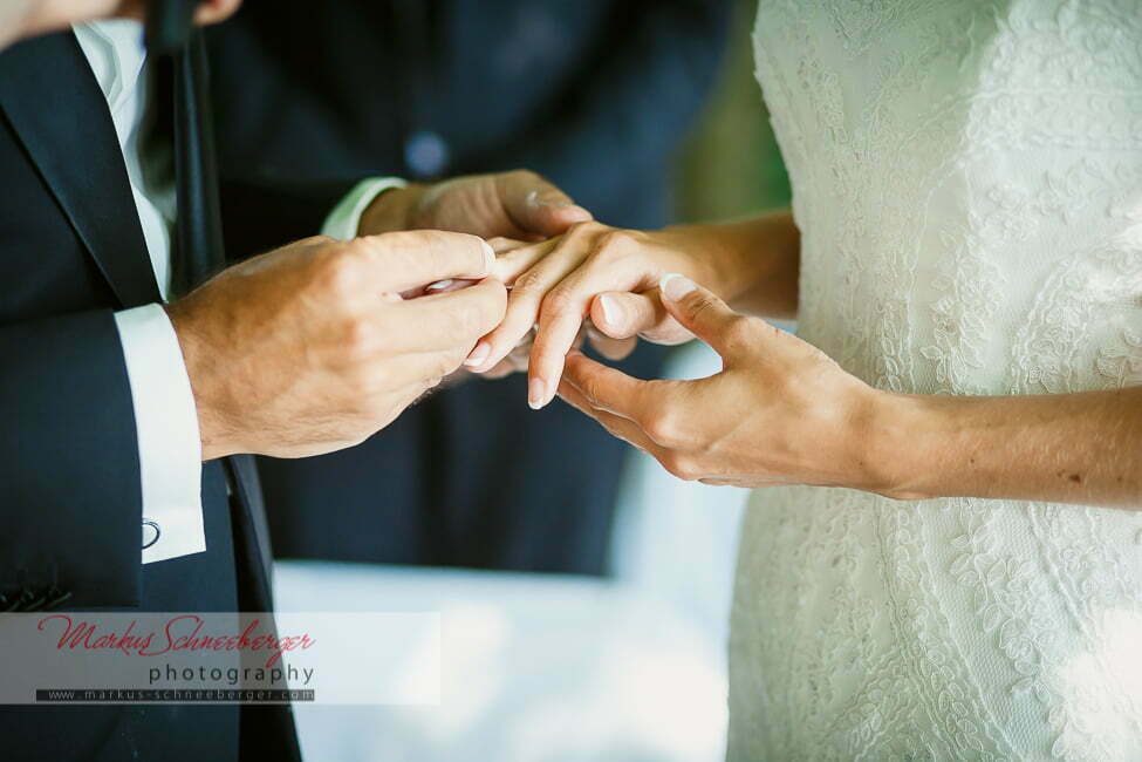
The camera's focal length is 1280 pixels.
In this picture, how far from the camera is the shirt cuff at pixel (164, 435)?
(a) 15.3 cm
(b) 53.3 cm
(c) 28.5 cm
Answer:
(b)
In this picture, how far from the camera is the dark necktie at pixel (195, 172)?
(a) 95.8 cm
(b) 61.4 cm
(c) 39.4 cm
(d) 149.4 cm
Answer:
(b)
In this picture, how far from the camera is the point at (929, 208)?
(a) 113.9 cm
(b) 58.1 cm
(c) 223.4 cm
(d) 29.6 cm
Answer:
(b)
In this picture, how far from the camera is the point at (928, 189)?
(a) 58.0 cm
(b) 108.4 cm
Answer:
(a)
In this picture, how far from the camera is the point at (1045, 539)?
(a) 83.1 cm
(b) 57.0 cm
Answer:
(b)
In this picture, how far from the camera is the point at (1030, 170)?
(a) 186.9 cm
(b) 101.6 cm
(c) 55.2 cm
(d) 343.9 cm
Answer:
(c)
